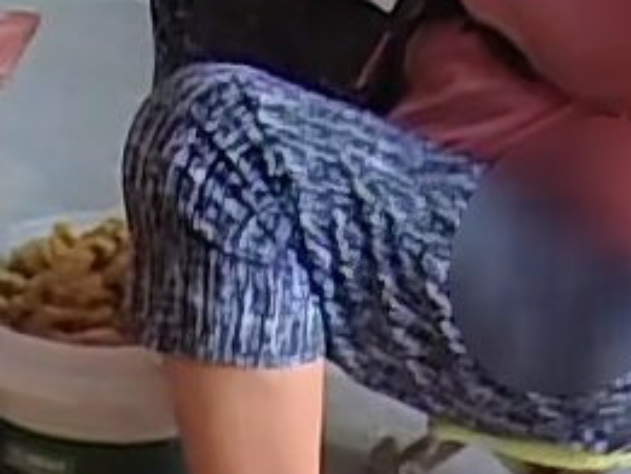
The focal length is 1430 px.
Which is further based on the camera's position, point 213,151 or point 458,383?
point 458,383

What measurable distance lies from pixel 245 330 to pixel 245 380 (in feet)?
0.102

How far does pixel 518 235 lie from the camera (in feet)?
3.069

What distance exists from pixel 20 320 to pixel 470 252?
0.326 m

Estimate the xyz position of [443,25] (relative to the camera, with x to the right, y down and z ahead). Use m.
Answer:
(0.089, -0.148, 1.022)

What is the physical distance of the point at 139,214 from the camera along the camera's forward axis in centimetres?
87.6

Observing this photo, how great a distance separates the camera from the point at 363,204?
2.904 ft

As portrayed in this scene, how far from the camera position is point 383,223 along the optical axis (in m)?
0.893

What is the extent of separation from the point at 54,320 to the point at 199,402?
0.579 ft

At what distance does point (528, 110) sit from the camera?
96.9 centimetres

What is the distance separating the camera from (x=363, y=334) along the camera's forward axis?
0.937 m

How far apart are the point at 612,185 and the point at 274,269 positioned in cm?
23.6

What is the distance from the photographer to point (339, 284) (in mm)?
898

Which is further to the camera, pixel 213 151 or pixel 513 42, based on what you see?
pixel 513 42

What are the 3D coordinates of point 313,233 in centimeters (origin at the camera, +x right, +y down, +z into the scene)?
(-0.2, -0.2, 87.0)

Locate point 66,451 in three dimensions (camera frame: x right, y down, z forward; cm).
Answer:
(-18.0, 15.5, 101.9)

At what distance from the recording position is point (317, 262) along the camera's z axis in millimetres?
877

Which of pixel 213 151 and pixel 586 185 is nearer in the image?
pixel 213 151

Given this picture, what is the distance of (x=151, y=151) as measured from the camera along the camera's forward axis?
0.852 metres

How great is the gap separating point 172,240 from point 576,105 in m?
0.289

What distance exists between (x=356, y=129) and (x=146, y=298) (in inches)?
6.60
